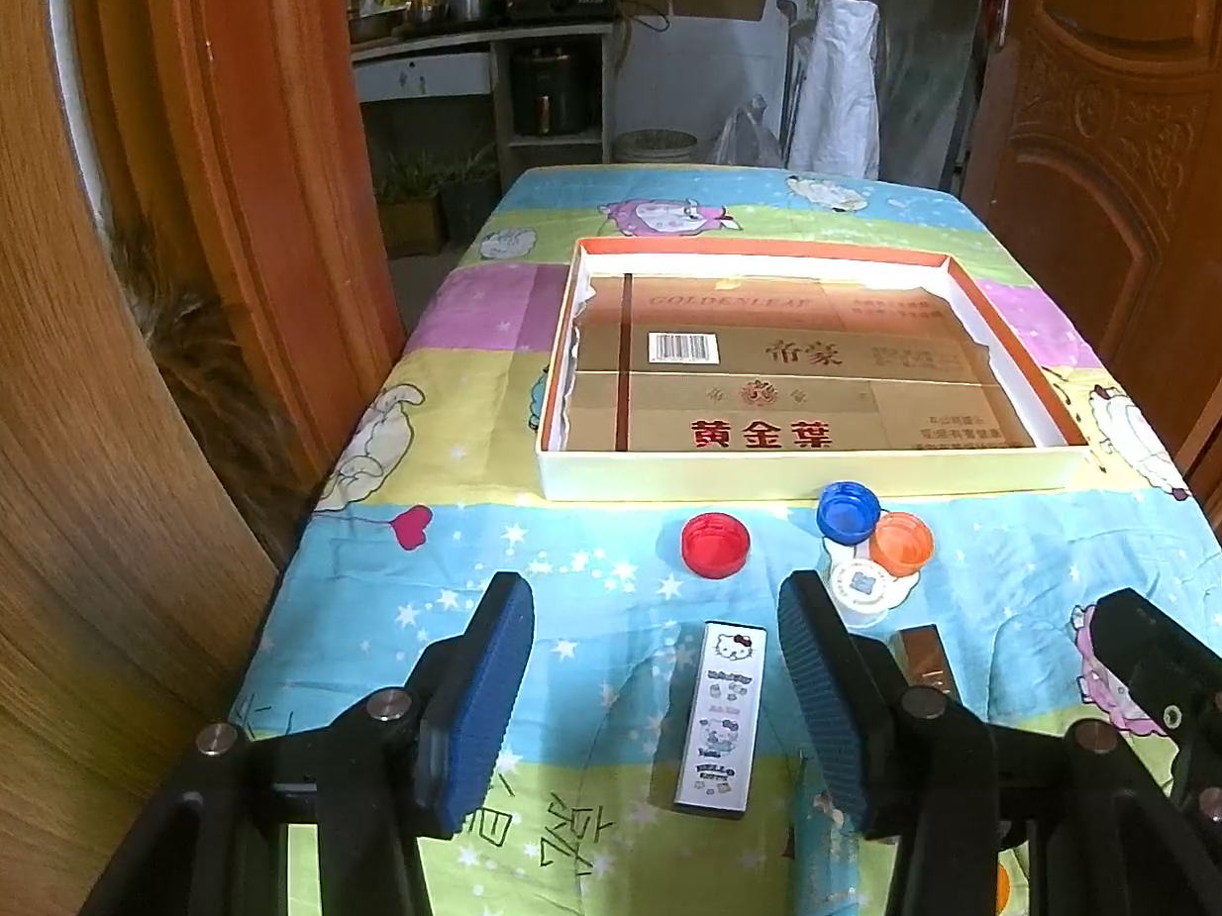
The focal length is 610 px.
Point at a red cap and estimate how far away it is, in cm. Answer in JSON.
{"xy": [716, 543], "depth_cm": 26.7}
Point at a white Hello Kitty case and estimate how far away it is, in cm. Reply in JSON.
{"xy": [721, 716], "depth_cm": 20.4}
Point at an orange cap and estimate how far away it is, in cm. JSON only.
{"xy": [901, 543], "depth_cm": 26.2}
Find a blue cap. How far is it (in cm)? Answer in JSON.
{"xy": [847, 511], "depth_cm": 27.8}
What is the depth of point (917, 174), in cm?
150.0
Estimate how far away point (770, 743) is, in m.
0.205
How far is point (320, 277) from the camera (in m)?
0.291
